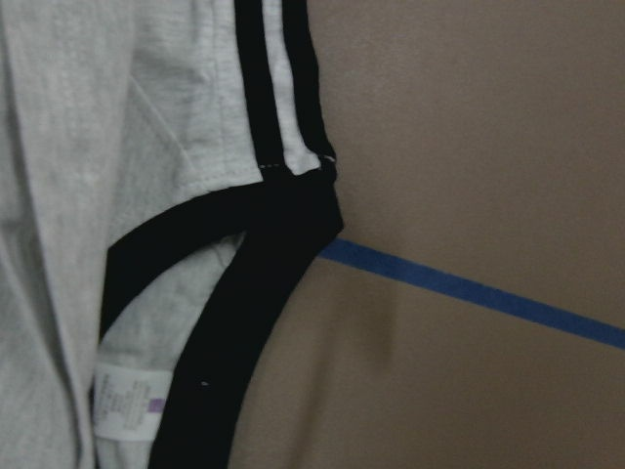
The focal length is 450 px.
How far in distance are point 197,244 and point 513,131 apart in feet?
0.504

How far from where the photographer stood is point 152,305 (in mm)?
165

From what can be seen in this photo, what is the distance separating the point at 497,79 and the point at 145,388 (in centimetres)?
20.1

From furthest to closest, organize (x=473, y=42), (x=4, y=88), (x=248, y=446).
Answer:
1. (x=473, y=42)
2. (x=248, y=446)
3. (x=4, y=88)

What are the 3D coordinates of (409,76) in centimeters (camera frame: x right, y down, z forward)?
(4.2, -6.9, 19.8)

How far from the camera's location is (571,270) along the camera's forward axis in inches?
8.73

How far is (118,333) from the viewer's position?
162 millimetres

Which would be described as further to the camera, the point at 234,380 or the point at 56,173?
the point at 234,380

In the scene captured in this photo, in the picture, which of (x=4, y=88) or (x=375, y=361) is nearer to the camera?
(x=4, y=88)

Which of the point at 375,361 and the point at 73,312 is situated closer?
the point at 73,312

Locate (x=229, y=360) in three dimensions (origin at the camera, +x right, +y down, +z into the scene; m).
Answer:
(-0.032, 0.048, 0.172)

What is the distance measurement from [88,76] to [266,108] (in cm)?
6.2

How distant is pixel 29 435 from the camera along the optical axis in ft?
0.495

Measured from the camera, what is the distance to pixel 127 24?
156 millimetres

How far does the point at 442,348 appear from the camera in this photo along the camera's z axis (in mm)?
200

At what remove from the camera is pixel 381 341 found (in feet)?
0.630

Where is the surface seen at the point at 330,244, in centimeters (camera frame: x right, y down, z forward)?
(0.7, 0.5, 18.6)

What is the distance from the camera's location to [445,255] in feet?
0.662

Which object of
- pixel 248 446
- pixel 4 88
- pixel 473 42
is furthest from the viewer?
pixel 473 42

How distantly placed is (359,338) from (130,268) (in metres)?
0.095

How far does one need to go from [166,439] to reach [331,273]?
0.288ft

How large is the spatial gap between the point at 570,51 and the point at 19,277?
0.261 meters

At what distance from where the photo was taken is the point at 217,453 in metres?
0.170
